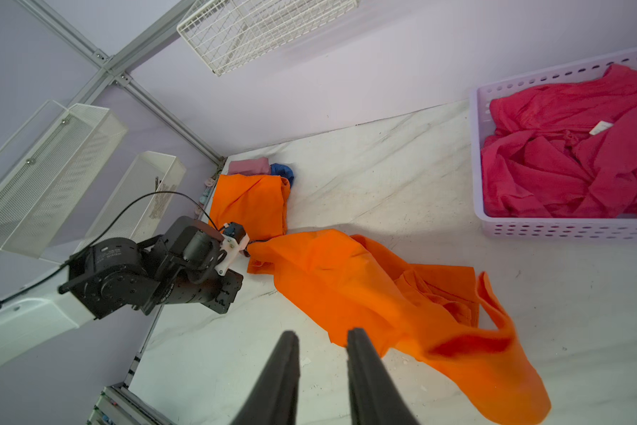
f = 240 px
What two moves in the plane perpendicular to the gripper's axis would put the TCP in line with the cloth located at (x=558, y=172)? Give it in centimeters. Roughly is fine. right 35 centimetres; down 3 centimetres
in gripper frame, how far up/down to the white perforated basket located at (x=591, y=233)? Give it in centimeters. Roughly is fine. down 8 centimetres
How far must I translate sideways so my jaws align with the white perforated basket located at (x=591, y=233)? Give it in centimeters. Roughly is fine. right 34 centimetres
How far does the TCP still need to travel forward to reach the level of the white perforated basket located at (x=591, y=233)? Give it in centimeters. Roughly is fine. about 20 centimetres
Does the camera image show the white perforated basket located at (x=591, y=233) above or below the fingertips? above
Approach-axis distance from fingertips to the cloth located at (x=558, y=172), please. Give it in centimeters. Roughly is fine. about 28 centimetres
